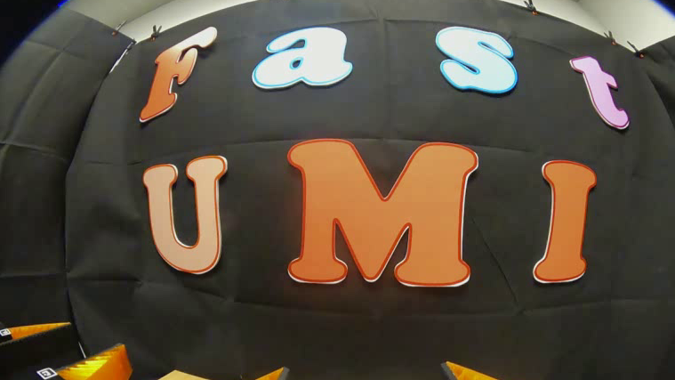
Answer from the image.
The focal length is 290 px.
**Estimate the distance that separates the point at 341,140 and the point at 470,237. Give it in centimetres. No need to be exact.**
32 cm

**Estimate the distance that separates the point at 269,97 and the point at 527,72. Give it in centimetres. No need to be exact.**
61 cm

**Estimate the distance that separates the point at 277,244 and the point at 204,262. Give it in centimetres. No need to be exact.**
19 cm

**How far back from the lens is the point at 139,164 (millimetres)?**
648 mm

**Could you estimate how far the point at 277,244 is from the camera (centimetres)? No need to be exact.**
56 cm

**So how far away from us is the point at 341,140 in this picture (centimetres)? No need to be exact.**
55 cm

